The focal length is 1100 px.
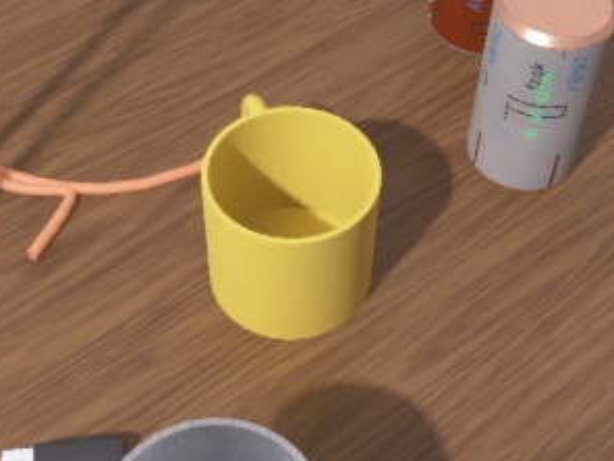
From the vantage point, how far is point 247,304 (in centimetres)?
57.2

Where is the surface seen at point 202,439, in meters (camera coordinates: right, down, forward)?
(-0.042, 0.084, 0.449)

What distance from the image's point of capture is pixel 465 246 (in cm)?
62.8

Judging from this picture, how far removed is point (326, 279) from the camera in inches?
21.72

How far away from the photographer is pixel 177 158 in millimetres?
665

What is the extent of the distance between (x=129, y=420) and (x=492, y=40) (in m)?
0.274

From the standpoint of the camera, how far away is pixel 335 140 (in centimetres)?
58.2

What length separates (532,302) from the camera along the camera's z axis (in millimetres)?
605

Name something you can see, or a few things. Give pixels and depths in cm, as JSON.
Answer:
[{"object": "mug", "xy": [289, 198], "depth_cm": 63.1}, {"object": "plug", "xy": [65, 457], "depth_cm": 53.1}]

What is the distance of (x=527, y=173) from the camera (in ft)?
2.086

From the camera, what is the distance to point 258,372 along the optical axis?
0.576 meters

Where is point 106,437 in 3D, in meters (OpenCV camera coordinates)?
(-0.096, 0.099, 0.538)
